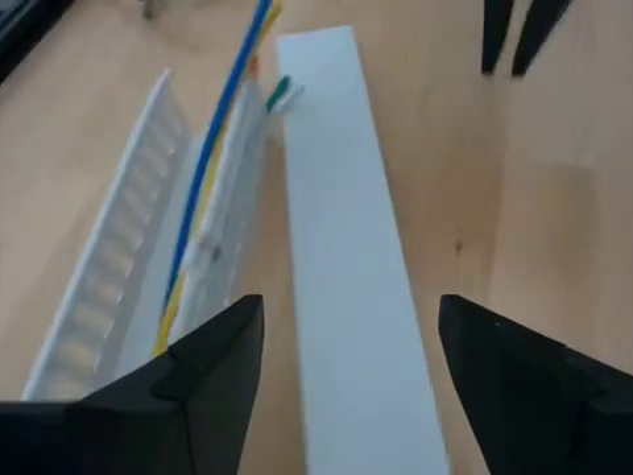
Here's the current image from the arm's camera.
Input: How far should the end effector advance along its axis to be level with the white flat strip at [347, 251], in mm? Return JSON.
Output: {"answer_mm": 88}
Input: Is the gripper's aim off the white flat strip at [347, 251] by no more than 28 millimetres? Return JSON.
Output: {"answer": true}
